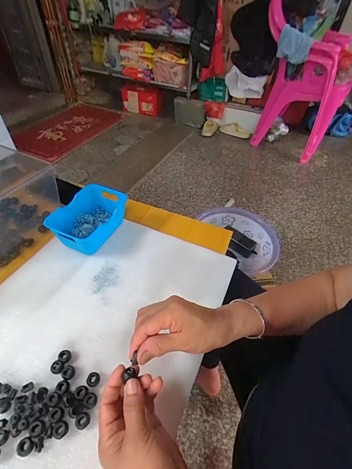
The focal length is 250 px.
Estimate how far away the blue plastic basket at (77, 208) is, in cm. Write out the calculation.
Edge pixels: (116, 190), (63, 244)
True size ≈ 15.9 cm
Size in pixels = √((116 − 63)² + (244 − 190)²) = 76 px
Depth = focal length × true size ÷ size in pixels = 250 × 15.9 ÷ 76 = 52.3 cm
